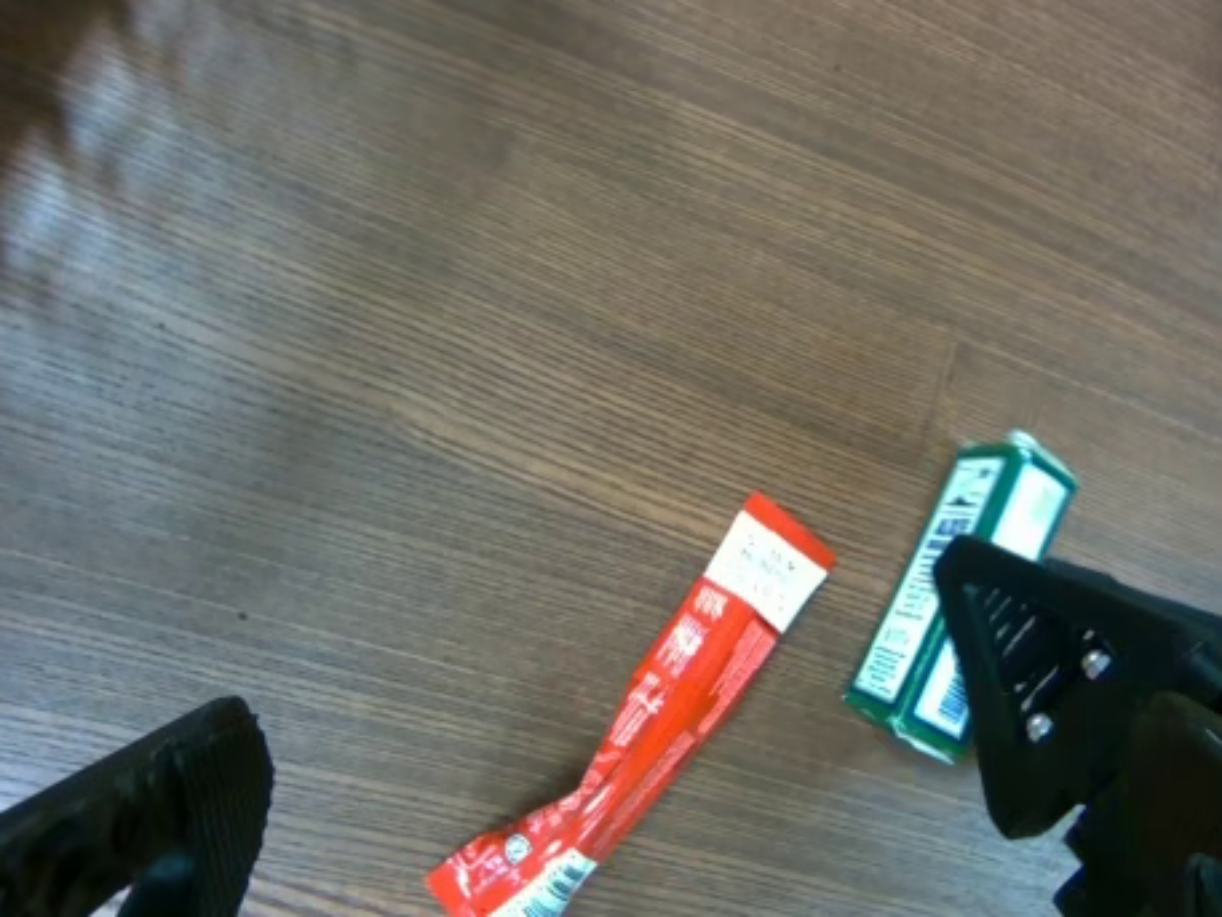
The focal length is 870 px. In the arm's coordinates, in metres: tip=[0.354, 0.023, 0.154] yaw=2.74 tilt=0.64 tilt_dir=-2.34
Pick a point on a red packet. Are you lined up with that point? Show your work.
Red packet: pixel (514, 875)
Spot straight below the gripper: (550, 626)
Offset right in the picture ~ -0.009 m
Offset up in the picture ~ -0.067 m
Picture right, in the arm's axes = (cos(yaw), sin(yaw)) = (cos(2.74), sin(2.74)) = (-0.920, 0.391)
Picture up, in the arm's axes = (-sin(yaw), cos(yaw)) = (-0.391, -0.920)
Move = offset right * picture right + offset up * picture up = -0.009 * (-0.920, 0.391) + (-0.067) * (-0.391, -0.920) = (0.034, 0.058) m
Target = tip + move = (0.354, 0.023) + (0.034, 0.058) = (0.388, 0.081) m
Distance to move = sqrt(0.034**2 + 0.058**2) = 0.067 m
Lined up (within 0.02 m)? 0.067 >= 0.02, so no
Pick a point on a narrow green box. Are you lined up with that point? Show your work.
Narrow green box: pixel (1006, 493)
Spot straight below the gripper: (550, 626)
Offset right in the picture ~ 0.135 m
Offset up in the picture ~ 0.041 m
Picture right, in the arm's axes = (cos(yaw), sin(yaw)) = (cos(2.74), sin(2.74)) = (-0.920, 0.391)
Picture up, in the arm's axes = (-sin(yaw), cos(yaw)) = (-0.391, -0.920)
Move = offset right * picture right + offset up * picture up = 0.135 * (-0.920, 0.391) + 0.041 * (-0.391, -0.920) = (-0.140, 0.015) m
Target = tip + move = (0.354, 0.023) + (-0.140, 0.015) = (0.214, 0.038) m
Distance to move = sqrt((-0.140)**2 + 0.015**2) = 0.141 m
Lined up (within 0.02 m)? 0.141 >= 0.02, so no
